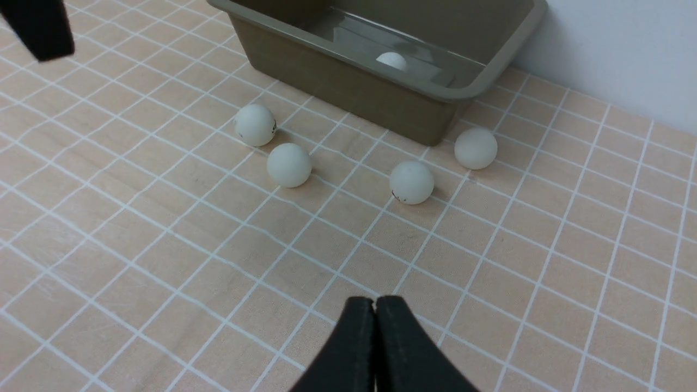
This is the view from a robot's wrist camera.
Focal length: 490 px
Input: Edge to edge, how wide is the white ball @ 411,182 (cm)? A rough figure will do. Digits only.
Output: 4
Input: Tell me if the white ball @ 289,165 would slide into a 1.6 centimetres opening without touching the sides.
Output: no
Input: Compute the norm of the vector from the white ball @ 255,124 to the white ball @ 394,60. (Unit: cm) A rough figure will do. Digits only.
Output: 17
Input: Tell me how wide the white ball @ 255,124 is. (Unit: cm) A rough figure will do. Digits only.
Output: 4
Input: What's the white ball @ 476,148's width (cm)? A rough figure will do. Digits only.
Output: 4
